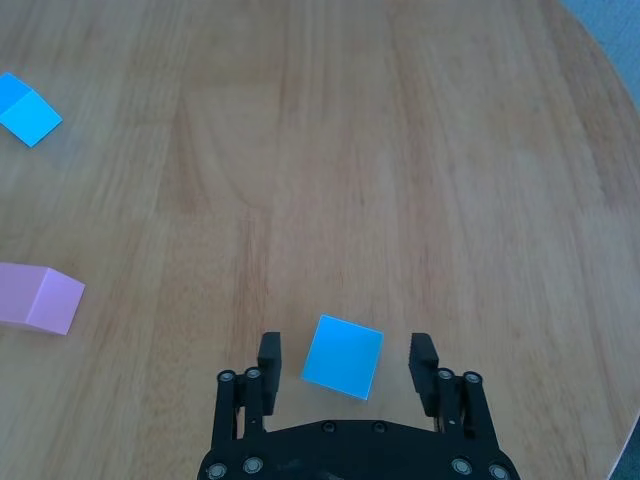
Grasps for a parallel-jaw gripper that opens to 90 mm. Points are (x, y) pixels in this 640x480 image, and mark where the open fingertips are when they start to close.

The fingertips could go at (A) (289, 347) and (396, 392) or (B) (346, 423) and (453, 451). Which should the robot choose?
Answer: A

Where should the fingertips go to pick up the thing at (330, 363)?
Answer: [[294, 345], [395, 379]]

